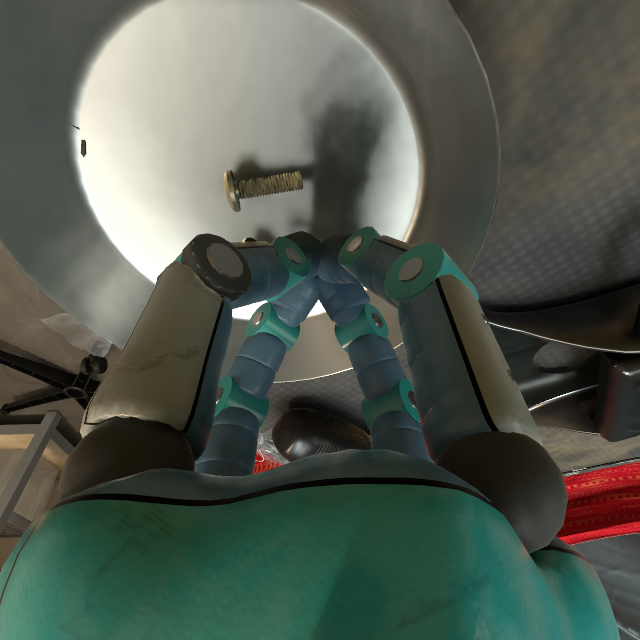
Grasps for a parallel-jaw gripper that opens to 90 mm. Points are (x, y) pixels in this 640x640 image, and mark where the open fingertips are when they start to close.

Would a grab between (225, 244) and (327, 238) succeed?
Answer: No

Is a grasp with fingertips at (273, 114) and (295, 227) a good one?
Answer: Yes

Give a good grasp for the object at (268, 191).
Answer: [[193, 179], [339, 181]]

